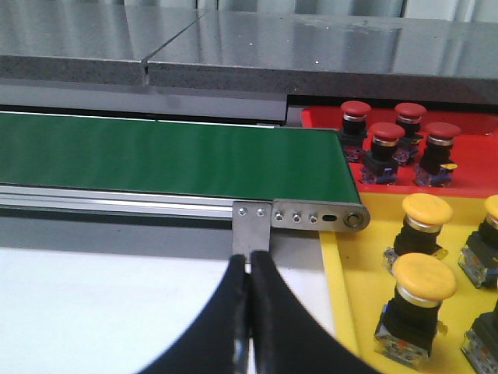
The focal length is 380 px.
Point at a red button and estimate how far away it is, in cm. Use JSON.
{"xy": [353, 108], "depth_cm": 48.8}
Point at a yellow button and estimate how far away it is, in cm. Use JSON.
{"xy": [419, 273], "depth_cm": 24.4}
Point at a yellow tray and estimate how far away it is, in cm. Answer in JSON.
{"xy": [360, 284], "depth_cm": 33.1}
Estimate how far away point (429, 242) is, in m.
0.311
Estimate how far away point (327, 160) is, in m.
0.382
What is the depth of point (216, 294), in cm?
8.8
